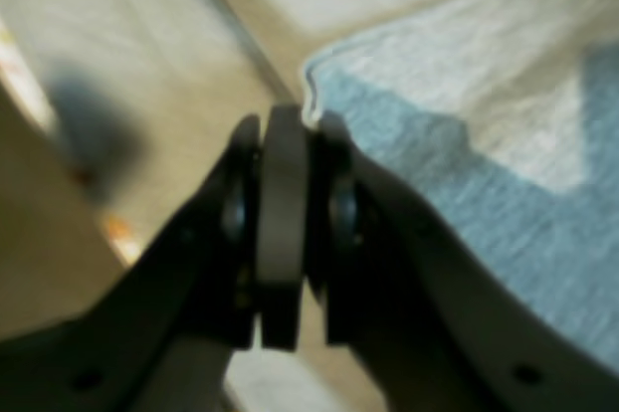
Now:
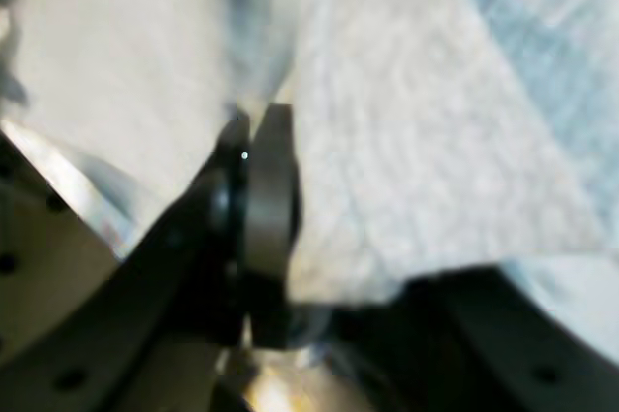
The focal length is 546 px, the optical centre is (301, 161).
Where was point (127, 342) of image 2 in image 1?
on the gripper
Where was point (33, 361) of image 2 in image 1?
on the gripper
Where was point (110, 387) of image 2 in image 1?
on the gripper
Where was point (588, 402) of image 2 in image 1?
on the gripper
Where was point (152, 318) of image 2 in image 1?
on the gripper
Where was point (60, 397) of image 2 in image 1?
on the gripper
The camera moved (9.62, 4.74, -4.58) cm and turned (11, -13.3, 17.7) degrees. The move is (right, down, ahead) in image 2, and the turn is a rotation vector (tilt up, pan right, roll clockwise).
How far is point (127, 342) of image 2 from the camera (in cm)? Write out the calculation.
Same point in image 1: it moves with the camera, so can't triangulate
Depth by eye ~ 6.2 cm
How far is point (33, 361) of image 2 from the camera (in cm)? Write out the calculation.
Same point in image 1: it moves with the camera, so can't triangulate
Depth by eye ~ 6.0 cm
